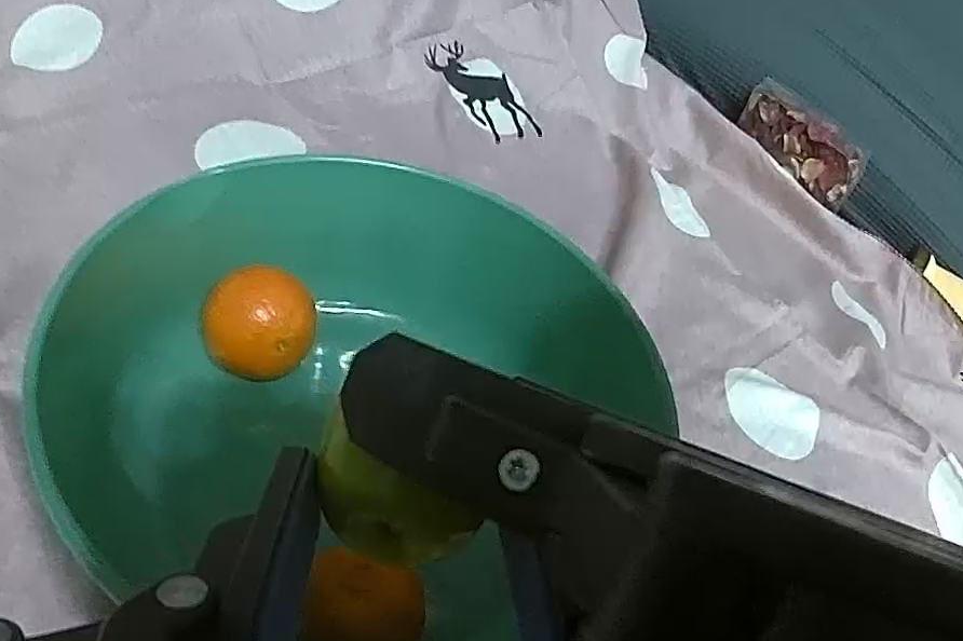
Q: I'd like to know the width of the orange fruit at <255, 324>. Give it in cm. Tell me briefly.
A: Width-wise, the orange fruit at <255, 324> comes in at 4.6cm.
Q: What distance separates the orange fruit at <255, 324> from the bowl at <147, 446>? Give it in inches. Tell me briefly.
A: As the crow flies, the orange fruit at <255, 324> to the bowl at <147, 446> is 2.5in.
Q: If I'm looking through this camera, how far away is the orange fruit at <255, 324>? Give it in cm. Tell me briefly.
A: The range from the camera to the orange fruit at <255, 324> is 25.0cm.
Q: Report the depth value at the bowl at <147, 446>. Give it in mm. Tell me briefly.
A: The distance between the lens and the bowl at <147, 446> is 232mm.
